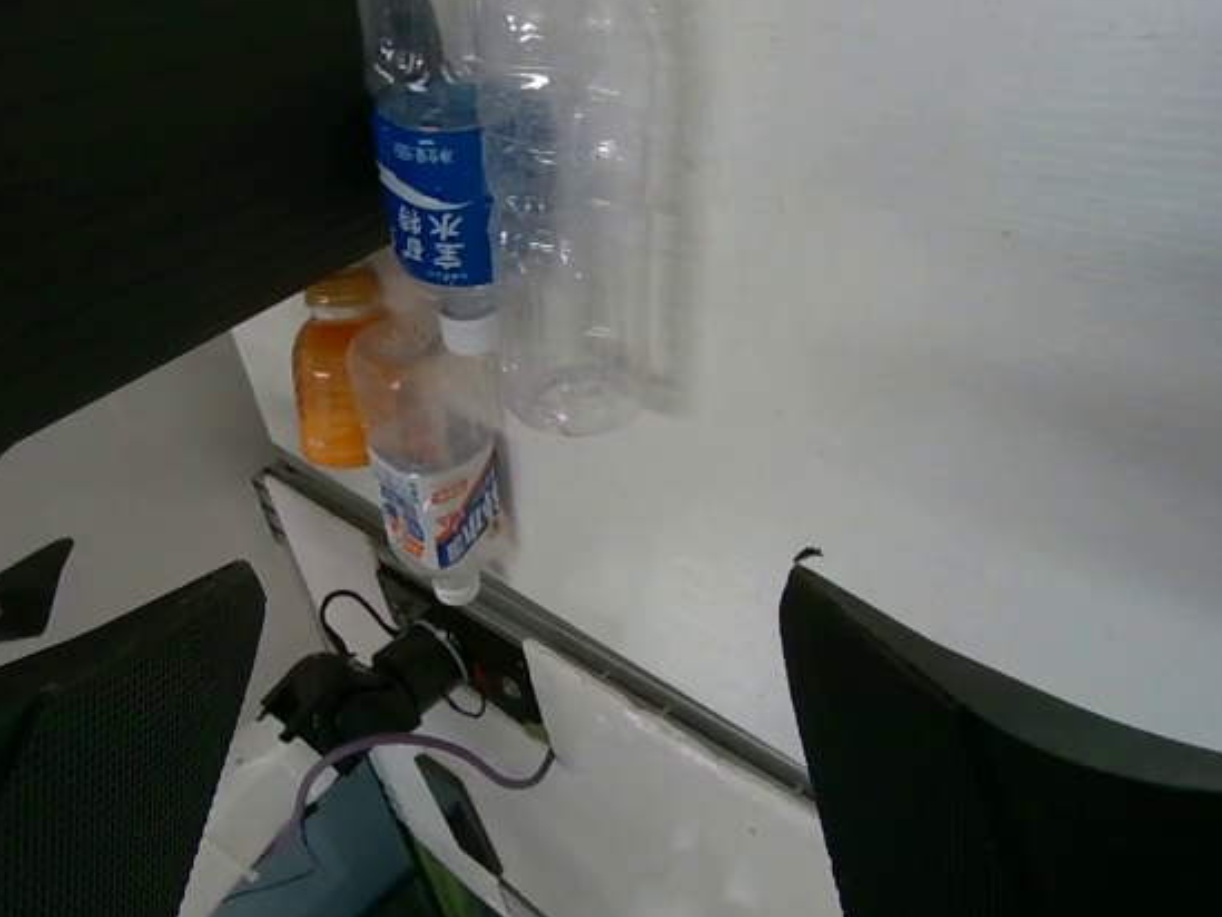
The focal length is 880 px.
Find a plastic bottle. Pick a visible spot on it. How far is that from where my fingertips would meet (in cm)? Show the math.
Where the fingertips would meet: pixel (520, 573), depth ≈ 14.9 cm
Plastic bottle: pixel (564, 30), depth ≈ 33.5 cm
Ahead = object depth - fingertip depth = 33.5 - 14.9 = 18.6 cm
Right of the fingertips ≈ 0.9 cm
Down from the fingertips ≈ -18.9 cm
Distance = √(ahead² + right² + down²) = √(18.6² + 0.9² + (-18.9)²) = 26.5 cm
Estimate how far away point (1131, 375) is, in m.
0.247
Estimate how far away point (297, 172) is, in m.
0.365
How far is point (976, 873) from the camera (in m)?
0.079
